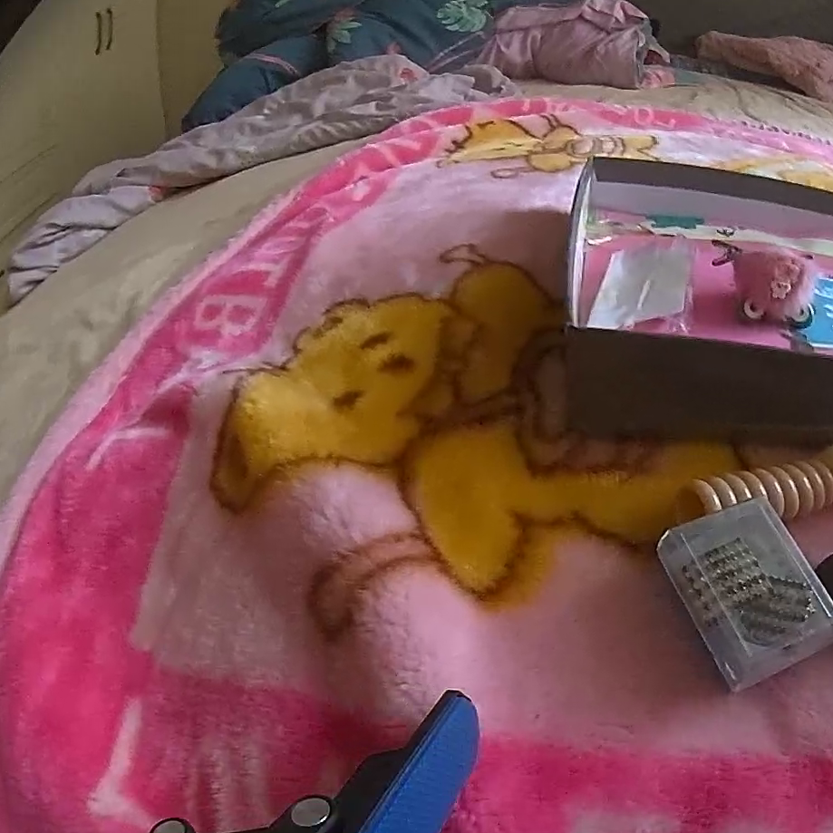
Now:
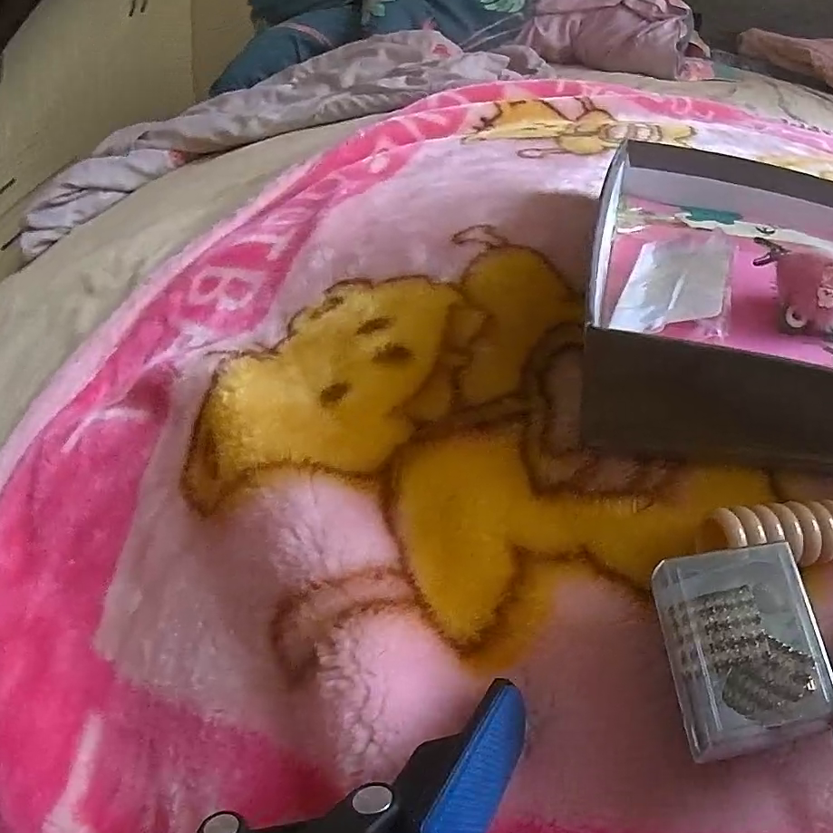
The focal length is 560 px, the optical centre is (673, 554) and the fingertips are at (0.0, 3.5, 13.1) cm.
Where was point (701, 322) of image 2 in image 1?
[666, 318]
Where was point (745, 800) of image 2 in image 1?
[737, 719]
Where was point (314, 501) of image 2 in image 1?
[340, 487]
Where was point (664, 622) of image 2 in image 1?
[675, 576]
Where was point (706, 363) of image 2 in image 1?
[674, 354]
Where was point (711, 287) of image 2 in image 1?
[674, 287]
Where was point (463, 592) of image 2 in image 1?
[476, 551]
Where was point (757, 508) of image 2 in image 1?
[725, 475]
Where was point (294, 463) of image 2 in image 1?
[319, 457]
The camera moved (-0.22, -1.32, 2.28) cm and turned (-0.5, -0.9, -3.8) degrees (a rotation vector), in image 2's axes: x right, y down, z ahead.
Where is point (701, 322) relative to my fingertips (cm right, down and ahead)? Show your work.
In image 1: (666, 318)
Lens distortion: small
With the camera's turn undone = (666, 318) rotated by (0.5, 0.9, 3.8) degrees = (691, 313)
Shift in x = 691 − 701 = -10 px
Pixels from centre = 691 − 673 = 18 px
Depth = (focal length × move right − pixels from centre × move ahead) / shift = (560 × (-0.22) − 18 × 2.28) / (-10) = (-123.2 − 41.04) / (-10) = -164.24 / (-10) = 16.4 cm
Right of the camera ≈ 0.9 cm
Down from the camera ≈ -7.2 cm
From the fingertips = (right, down, depth) − fingertips = (0.9, -7.2, 16.4) − (0.0, 3.5, 13.1) = (0.9, -10.7, 3.3) cm
Would the fingertips close on that exact spot? no
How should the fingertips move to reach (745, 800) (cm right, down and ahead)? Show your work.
In image 1: (737, 719)
Lens distortion: too large to triangulate
Depth by eye ≈ 11.6 cm
Right of the camera ≈ 1.6 cm
Down from the camera ≈ 5.5 cm
From the fingertips = (right, down, depth) − fingertips = (1.6, 5.5, 11.6) − (0.0, 3.5, 13.1) = (1.6, 2.0, -1.5) cm
Would the fingertips close on that exact spot? maybe
